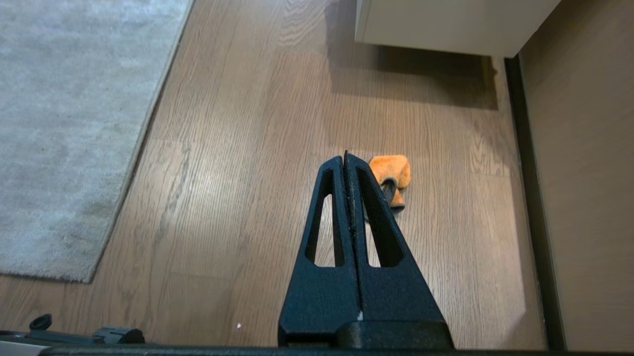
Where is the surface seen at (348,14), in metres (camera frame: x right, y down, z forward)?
(0.092, -0.484, 0.943)

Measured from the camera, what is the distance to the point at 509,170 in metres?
0.77

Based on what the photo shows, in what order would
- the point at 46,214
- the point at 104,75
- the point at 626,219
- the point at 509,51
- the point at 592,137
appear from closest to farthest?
the point at 626,219 → the point at 592,137 → the point at 46,214 → the point at 509,51 → the point at 104,75

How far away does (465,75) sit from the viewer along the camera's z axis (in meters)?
0.88

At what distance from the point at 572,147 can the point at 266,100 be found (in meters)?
0.68

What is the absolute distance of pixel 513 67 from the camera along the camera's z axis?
845 mm

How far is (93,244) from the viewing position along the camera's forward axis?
65.2cm

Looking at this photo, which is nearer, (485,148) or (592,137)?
(592,137)

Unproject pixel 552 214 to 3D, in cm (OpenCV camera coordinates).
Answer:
(48.9, 7.8, 65.3)

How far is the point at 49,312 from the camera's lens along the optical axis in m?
0.61

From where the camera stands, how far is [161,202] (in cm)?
70.3

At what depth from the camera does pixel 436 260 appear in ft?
2.19

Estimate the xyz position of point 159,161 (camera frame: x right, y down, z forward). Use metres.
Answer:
(-0.368, -0.036, 0.739)

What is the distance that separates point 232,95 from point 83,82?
38.2cm

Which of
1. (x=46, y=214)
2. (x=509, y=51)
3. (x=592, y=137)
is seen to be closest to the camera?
(x=592, y=137)

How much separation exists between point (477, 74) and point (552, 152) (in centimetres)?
31.7

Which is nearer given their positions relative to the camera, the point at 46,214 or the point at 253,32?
the point at 46,214

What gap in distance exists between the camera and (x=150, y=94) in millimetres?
800

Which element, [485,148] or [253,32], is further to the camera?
[253,32]

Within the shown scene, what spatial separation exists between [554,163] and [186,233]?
2.608ft

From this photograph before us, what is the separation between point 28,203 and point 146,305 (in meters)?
0.36

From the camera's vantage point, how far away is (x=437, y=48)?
0.75 m

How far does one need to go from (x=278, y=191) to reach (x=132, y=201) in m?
0.33
